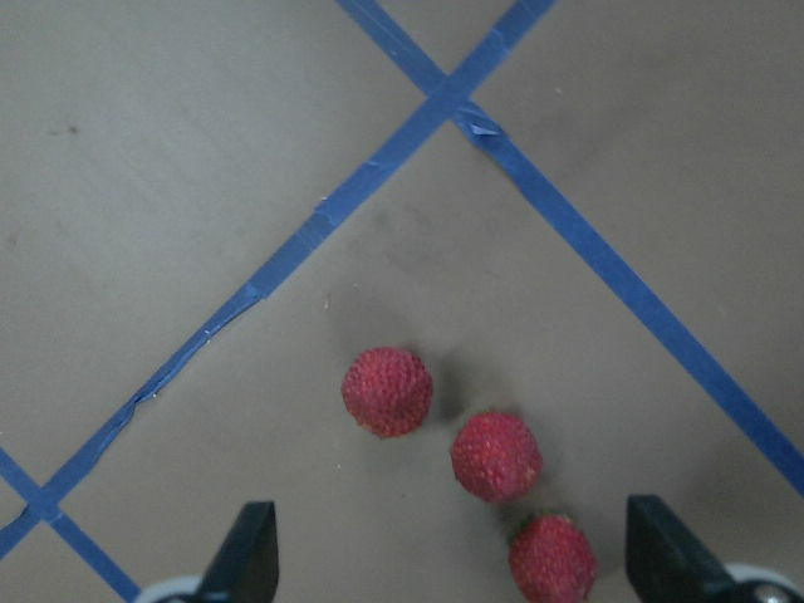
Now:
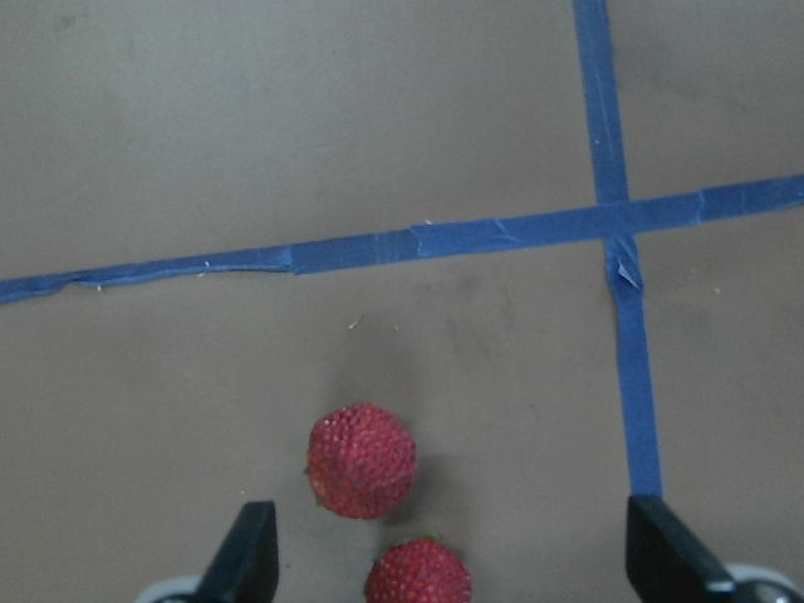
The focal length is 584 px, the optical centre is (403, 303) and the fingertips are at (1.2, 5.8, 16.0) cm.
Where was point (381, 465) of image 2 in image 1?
[391, 384]
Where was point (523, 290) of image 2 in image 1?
[421, 196]
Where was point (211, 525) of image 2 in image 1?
[337, 502]
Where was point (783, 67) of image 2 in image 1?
out of view
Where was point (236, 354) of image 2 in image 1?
[269, 378]
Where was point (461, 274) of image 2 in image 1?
[371, 217]
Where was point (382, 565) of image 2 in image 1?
[453, 451]
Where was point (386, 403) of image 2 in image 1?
[385, 342]
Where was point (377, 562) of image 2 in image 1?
[451, 451]
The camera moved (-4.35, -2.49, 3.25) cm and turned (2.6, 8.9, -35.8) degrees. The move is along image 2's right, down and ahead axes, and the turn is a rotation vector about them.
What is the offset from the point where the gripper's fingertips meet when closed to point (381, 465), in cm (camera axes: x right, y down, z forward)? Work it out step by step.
In image 1: (391, 384)
Lens distortion: small
With the camera's turn undone = (391, 384) rotated by (-2.6, -8.9, 35.8) degrees = (250, 361)
Disparity in x = 250 - 381 = -131 px
Pixels from centre = 250 - 403 = -153 px
Depth = (focal length × move right - pixels from centre × move ahead) / disparity = (584 × (-4.35) - (-153) × 3.25) / (-131) = (-2540.4 - (-497.25)) / (-131) = -2043.15 / (-131) = 15.6 cm
Right of the camera = (x - centre x) × depth / focal length = (381 - 403) × 15.6 / 584 = -0.6 cm
Down from the camera = (y - centre y) × depth / focal length = (465 - 303) × 15.6 / 584 = 4.3 cm
Offset = (right, down, depth) - fingertips = (-0.6, 4.3, 15.6) - (1.2, 5.8, 16.0) = (-1.8, -1.5, -0.4) cm
Between the fingers? maybe
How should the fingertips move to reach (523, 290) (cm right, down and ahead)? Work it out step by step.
In image 1: (421, 196)
Lens distortion: small
With the camera's turn undone = (421, 196) rotated by (-2.6, -8.9, 35.8) degrees = (387, 225)
Disparity in x = 387 - 523 = -136 px
Pixels from centre = 387 - 403 = -16 px
Depth = (focal length × move right - pixels from centre × move ahead) / disparity = (584 × (-4.35) - (-16) × 3.25) / (-136) = (-2540.4 - (-52)) / (-136) = -2488.4 / (-136) = 18.3 cm
Right of the camera = (x - centre x) × depth / focal length = (523 - 403) × 18.3 / 584 = 3.8 cm
Down from the camera = (y - centre y) × depth / focal length = (290 - 303) × 18.3 / 584 = -0.4 cm
Offset = (right, down, depth) - fingertips = (3.8, -0.4, 18.3) - (1.2, 5.8, 16.0) = (2.6, -6.2, 2.3) cm
Between the fingers? no
